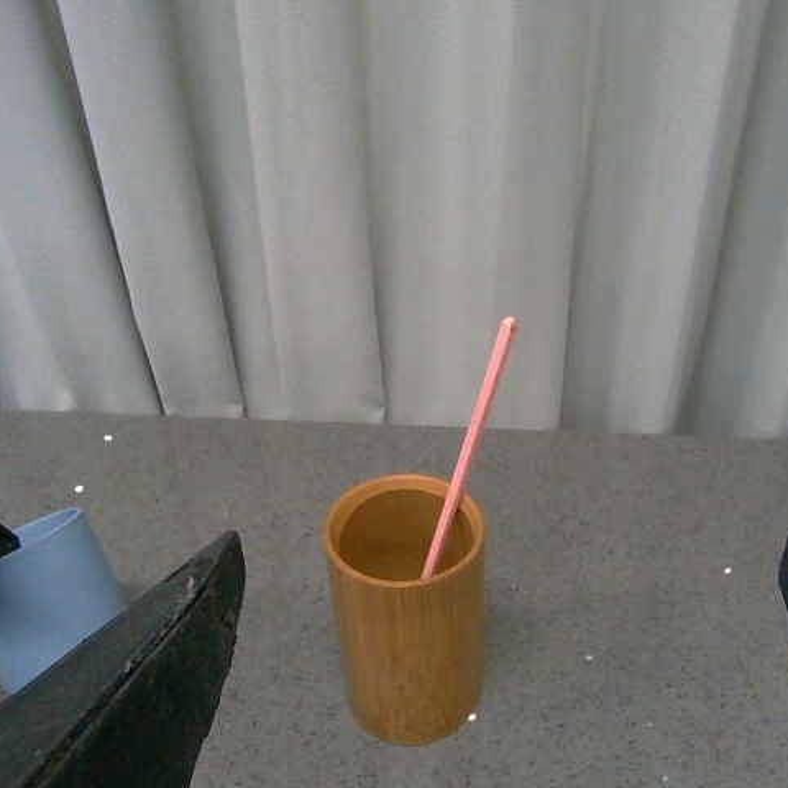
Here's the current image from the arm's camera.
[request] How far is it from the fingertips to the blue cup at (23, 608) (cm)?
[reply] Around 34.6 cm, I'd say.
